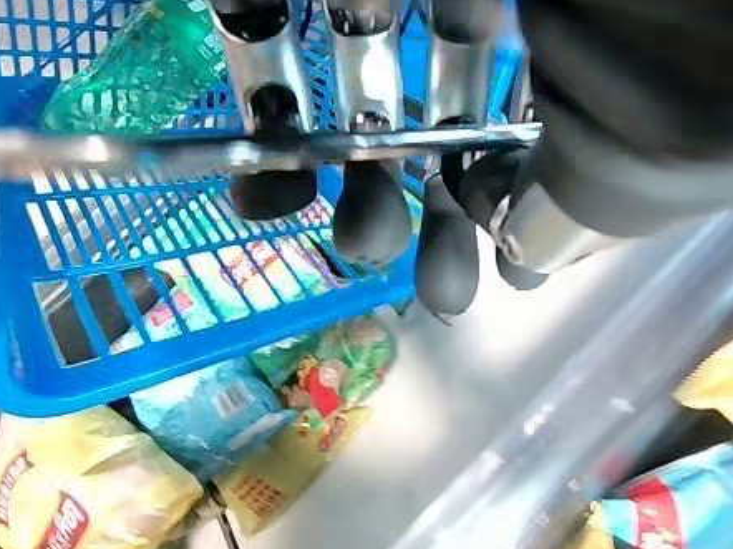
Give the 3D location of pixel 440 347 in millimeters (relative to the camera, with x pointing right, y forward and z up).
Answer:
(91, 642, -90)

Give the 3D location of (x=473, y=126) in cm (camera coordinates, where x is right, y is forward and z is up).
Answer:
(2.7, 12.9, 3.7)

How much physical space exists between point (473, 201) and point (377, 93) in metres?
0.036

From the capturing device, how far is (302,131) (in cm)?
12.2

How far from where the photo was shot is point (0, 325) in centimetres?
21.2

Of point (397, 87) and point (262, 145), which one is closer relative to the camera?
point (262, 145)

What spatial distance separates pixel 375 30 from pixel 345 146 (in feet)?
0.095

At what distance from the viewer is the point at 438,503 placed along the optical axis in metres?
0.274

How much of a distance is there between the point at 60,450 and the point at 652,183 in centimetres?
58.2

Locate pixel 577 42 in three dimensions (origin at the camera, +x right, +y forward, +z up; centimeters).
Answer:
(2.5, 6.0, 2.7)

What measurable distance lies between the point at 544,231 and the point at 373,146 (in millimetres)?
46

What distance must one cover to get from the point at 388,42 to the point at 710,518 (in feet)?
1.196

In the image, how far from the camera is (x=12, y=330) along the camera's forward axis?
221 mm

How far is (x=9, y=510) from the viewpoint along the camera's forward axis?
0.519 metres

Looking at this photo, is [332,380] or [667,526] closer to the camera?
[667,526]

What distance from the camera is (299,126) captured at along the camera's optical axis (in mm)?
124

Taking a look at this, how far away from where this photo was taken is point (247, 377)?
1.879 feet

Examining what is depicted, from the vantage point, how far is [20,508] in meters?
0.513

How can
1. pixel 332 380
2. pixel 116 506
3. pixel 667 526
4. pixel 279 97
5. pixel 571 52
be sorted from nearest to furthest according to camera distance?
pixel 571 52 < pixel 279 97 < pixel 667 526 < pixel 116 506 < pixel 332 380

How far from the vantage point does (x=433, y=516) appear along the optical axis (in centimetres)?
27.1

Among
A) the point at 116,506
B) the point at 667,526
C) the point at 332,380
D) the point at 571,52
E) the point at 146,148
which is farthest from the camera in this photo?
the point at 332,380

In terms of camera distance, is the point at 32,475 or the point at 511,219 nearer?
the point at 511,219

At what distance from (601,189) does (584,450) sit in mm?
246
